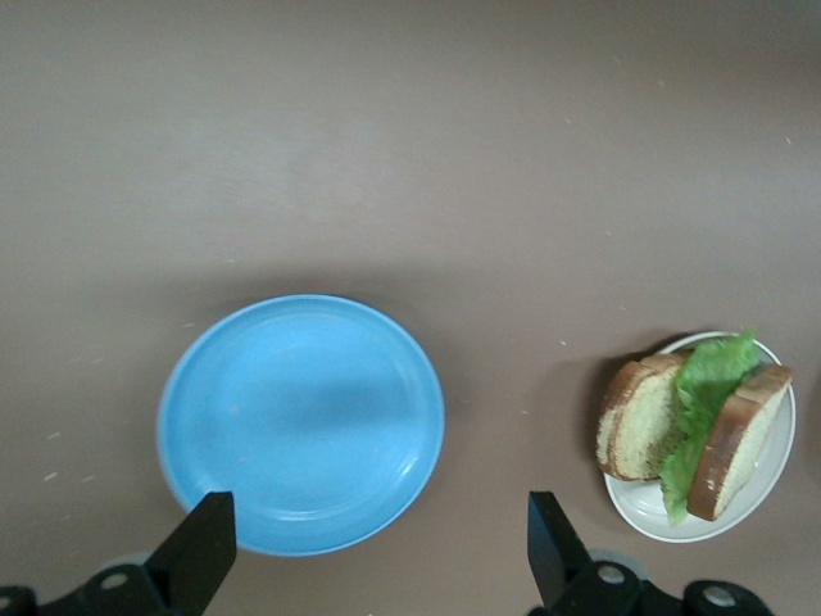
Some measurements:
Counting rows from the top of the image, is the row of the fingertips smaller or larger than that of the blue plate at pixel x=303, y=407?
Larger.
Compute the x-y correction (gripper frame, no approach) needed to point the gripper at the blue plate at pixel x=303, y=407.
7.3 cm to the left; 2.5 cm down.
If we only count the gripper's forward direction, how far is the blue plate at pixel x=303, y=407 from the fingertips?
Approx. 20.3 cm.
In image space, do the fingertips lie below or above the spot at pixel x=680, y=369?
Below.
